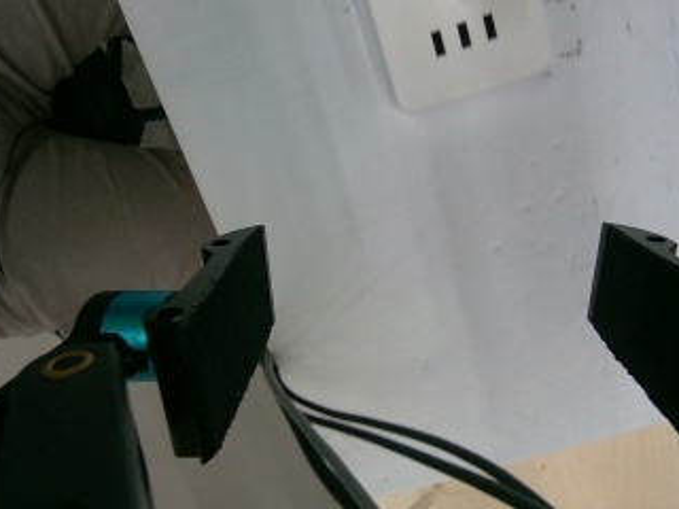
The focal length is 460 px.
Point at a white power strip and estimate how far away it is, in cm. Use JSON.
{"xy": [463, 47], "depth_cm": 24.2}
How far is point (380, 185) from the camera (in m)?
0.291
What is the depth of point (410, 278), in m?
0.309
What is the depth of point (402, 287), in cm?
31.1
